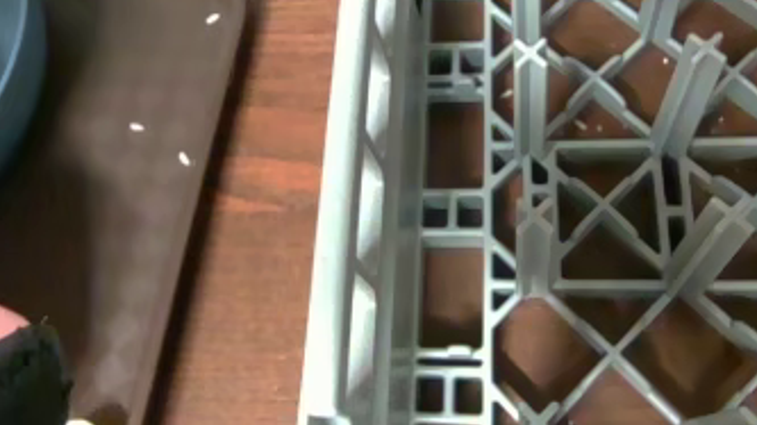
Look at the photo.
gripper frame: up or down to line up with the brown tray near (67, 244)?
Down
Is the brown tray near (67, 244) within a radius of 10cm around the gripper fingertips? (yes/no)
No
